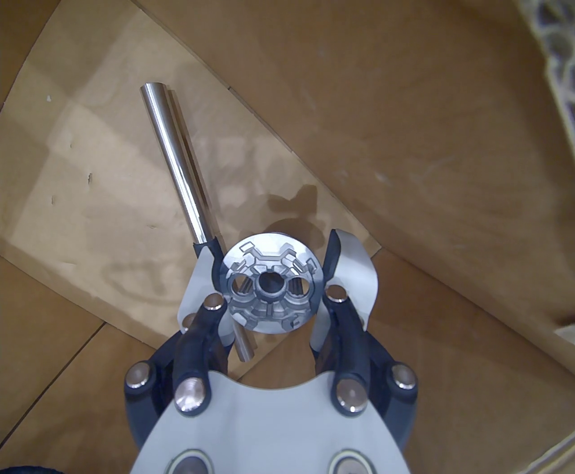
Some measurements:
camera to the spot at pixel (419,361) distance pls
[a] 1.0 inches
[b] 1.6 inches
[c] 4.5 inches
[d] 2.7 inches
c
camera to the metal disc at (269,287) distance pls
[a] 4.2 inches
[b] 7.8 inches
a
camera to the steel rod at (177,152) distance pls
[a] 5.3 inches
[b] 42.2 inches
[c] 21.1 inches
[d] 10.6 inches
a
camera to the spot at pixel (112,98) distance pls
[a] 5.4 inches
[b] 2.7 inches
a
